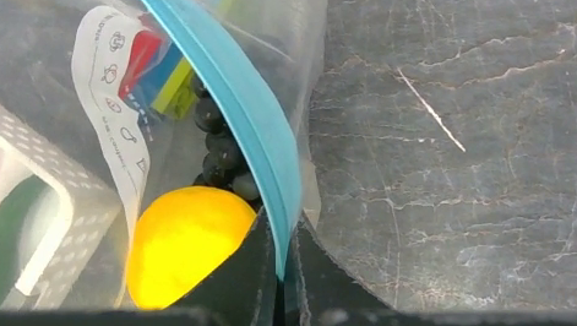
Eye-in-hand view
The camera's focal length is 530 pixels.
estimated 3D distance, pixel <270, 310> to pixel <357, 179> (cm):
27.7
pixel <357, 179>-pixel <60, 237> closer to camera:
pixel <60, 237>
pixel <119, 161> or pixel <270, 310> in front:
pixel <270, 310>
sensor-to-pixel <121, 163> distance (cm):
36.5
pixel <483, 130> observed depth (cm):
33.7
